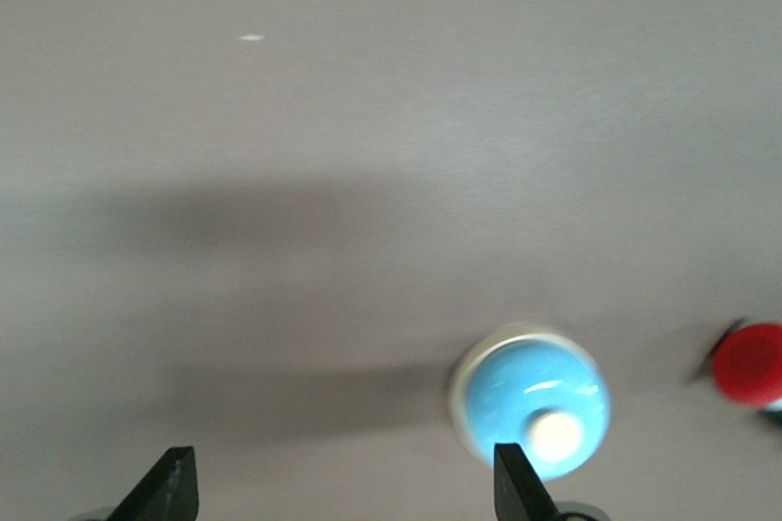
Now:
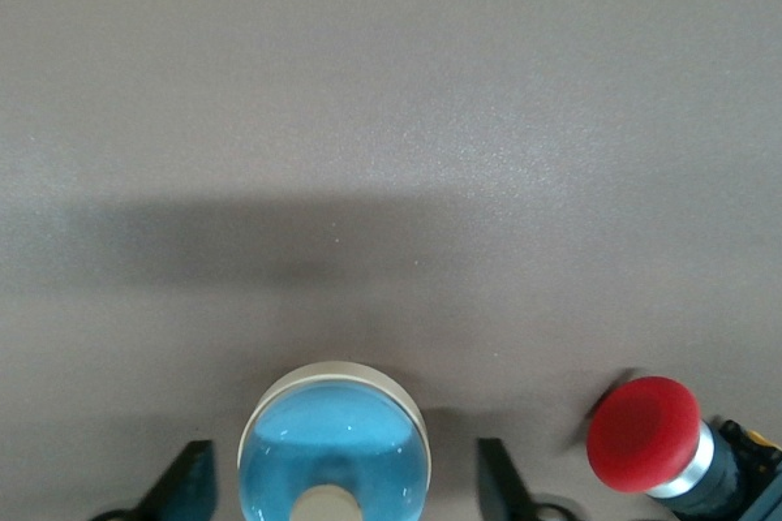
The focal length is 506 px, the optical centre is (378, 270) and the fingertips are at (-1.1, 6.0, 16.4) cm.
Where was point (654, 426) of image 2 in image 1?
[773, 358]
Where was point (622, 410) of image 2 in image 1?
[743, 348]
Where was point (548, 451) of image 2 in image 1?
[679, 382]
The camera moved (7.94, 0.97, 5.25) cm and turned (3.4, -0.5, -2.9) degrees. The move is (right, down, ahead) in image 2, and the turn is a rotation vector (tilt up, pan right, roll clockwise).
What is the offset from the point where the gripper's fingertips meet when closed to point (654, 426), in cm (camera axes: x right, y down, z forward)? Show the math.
Match in image 1: (773, 358)
Lens distortion: small
With the camera's turn undone = (773, 358) rotated by (-3.4, 0.5, 2.9) degrees = (780, 411)
Shift in x = 780 - 654 = 126 px
Pixels from centre = 780 - 378 = 402 px
Depth = (focal length * move right - pixels from centre * move ahead) / shift = (506 * 7.94 - 402 * 5.25) / 126 = (4017.64 - 2110.5) / 126 = 1907.14 / 126 = 15.1 cm
Right of the camera = (x - centre x) * depth / focal length = (654 - 378) * 15.1 / 506 = 8.2 cm
Down from the camera = (y - centre y) * depth / focal length = (426 - 270) * 15.1 / 506 = 4.7 cm
From the fingertips = (right, down, depth) - fingertips = (8.2, 4.7, 15.1) - (-1.1, 6.0, 16.4) = (9.3, -1.3, -1.3) cm
Between the fingers? no
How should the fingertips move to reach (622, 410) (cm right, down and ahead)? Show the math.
Match in image 1: (743, 348)
Lens distortion: small
With the camera's turn undone = (743, 348) rotated by (-3.4, 0.5, 2.9) degrees = (749, 399)
Shift in x = 749 - 622 = 127 px
Pixels from centre = 749 - 378 = 371 px
Depth = (focal length * move right - pixels from centre * move ahead) / shift = (506 * 7.94 - 371 * 5.25) / 127 = (4017.64 - 1947.75) / 127 = 2069.89 / 127 = 16.3 cm
Right of the camera = (x - centre x) * depth / focal length = (622 - 378) * 16.3 / 506 = 7.9 cm
Down from the camera = (y - centre y) * depth / focal length = (410 - 270) * 16.3 / 506 = 4.5 cm
From the fingertips = (right, down, depth) - fingertips = (7.9, 4.5, 16.3) - (-1.1, 6.0, 16.4) = (9.0, -1.5, -0.1) cm
Between the fingers? no
